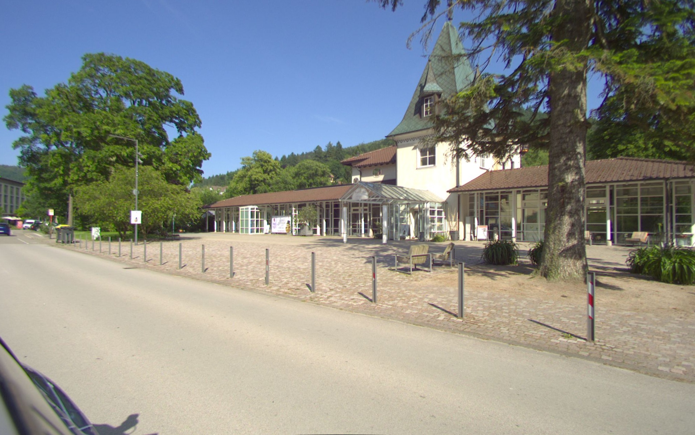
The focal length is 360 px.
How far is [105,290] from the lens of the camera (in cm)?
838

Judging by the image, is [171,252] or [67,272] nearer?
[67,272]

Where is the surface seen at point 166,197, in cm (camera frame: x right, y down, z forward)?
(-1385, -144, 2844)

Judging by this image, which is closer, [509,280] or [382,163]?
[509,280]

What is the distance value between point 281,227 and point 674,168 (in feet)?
102

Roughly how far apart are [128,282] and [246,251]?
9.52 meters

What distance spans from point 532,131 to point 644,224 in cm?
1225

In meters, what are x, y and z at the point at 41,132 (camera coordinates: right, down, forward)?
(-39.63, -10.75, 47.59)

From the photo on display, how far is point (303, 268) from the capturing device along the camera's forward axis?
12034mm

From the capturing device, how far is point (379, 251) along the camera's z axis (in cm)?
1692

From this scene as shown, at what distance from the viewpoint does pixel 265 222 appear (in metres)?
40.9

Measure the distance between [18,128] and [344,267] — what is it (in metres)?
56.7

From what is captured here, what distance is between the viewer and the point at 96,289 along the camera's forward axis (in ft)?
27.8

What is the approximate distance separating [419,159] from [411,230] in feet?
17.3

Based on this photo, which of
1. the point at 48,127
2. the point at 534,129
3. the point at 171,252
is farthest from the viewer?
the point at 48,127

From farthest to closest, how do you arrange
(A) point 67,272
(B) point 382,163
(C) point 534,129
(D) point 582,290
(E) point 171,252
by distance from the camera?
(B) point 382,163 → (E) point 171,252 → (A) point 67,272 → (C) point 534,129 → (D) point 582,290

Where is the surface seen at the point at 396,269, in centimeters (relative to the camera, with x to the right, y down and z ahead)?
(161, 153, 1069)

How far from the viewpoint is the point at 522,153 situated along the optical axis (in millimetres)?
11237

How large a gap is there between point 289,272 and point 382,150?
107ft

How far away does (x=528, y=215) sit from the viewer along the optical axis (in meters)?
23.0

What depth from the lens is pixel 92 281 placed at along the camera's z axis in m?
9.84

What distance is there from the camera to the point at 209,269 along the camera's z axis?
1223 cm

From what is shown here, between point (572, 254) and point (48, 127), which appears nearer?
point (572, 254)
